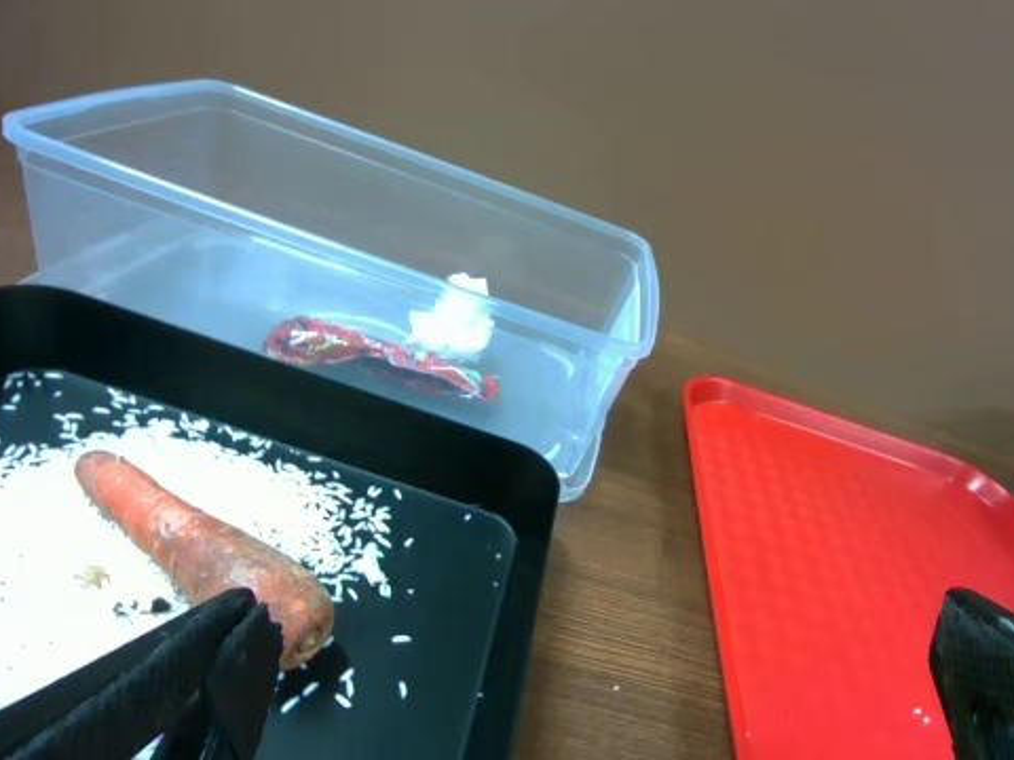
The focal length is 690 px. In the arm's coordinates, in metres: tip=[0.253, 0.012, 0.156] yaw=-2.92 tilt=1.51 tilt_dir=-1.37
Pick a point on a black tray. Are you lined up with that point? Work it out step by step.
Black tray: pixel (499, 507)
Going straight down, the gripper lands: below the image
Gap right in the image: about 0.004 m
Gap up in the image: about 0.206 m
Image right, in the arm's axes = (cos(yaw), sin(yaw)) = (cos(-2.92), sin(-2.92)) = (-0.976, -0.220)
Image up, in the arm's axes = (-sin(yaw), cos(yaw)) = (0.220, -0.976)
Move = gap right * image right + gap up * image up = 0.004 * (-0.976, -0.220) + 0.206 * (0.220, -0.976) = (0.041, -0.202) m
New position = tip + move = (0.253, 0.012) + (0.041, -0.202) = (0.294, -0.190) m
Length of the move = sqrt(0.041^2 + (-0.202)^2) = 0.206 m
Lined up (within 0.02 m)? 0.206 >= 0.02, so no
